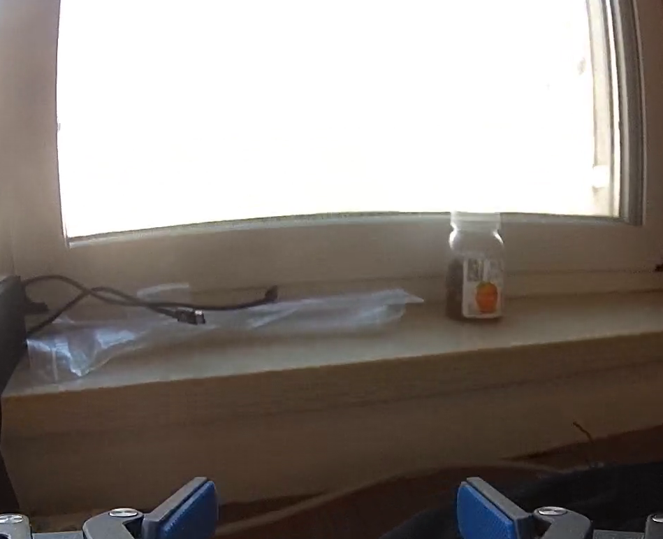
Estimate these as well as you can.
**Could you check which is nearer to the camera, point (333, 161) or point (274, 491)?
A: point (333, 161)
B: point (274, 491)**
B

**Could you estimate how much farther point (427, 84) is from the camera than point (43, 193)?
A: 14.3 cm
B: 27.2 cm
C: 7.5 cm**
C

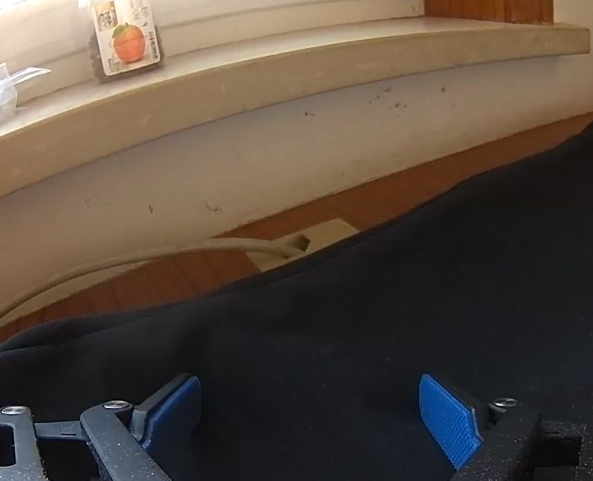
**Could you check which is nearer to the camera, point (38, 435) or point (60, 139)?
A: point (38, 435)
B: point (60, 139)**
A

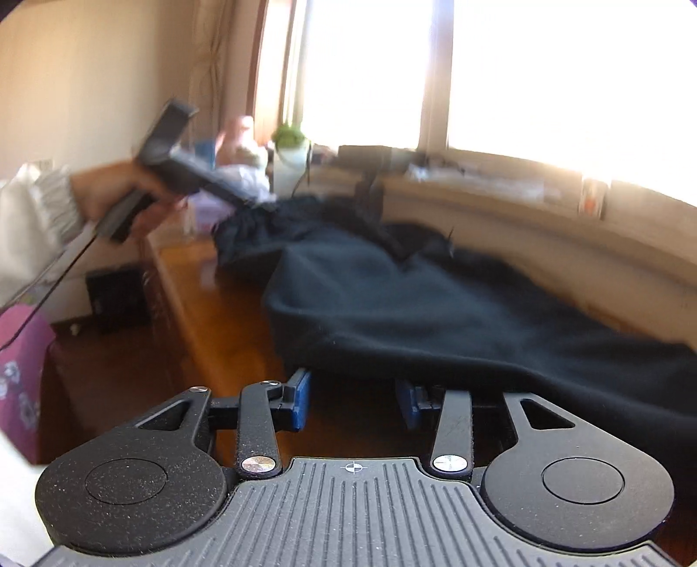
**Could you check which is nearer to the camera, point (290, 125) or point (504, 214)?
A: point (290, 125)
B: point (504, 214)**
B

